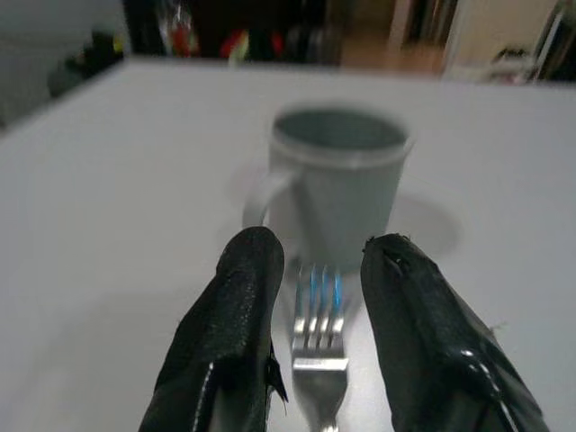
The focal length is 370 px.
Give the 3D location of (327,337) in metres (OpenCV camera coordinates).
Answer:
(0.017, 0.057, 0.175)

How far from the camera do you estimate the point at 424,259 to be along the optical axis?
0.077 metres

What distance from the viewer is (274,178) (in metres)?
0.183

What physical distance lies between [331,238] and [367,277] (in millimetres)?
99

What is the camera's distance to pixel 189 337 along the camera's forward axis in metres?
0.062

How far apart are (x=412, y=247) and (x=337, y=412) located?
0.332ft

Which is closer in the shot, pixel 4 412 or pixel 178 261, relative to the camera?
pixel 4 412

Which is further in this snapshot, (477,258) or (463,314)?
(477,258)

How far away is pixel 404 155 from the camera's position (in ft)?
0.638

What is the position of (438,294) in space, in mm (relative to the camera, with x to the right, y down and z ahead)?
(27, 14, 67)

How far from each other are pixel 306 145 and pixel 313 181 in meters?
0.051

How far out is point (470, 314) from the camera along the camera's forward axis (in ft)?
0.216

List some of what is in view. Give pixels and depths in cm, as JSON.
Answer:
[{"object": "mug", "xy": [338, 184], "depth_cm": 17.8}, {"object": "fork tines", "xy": [317, 306], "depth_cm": 18.5}]

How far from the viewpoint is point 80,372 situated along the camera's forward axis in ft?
0.533

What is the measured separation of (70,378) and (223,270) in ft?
0.438

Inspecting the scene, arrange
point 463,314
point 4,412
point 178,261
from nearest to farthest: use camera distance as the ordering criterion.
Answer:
1. point 463,314
2. point 4,412
3. point 178,261

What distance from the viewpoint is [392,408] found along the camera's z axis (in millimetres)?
74

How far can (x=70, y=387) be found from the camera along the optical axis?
0.157 m
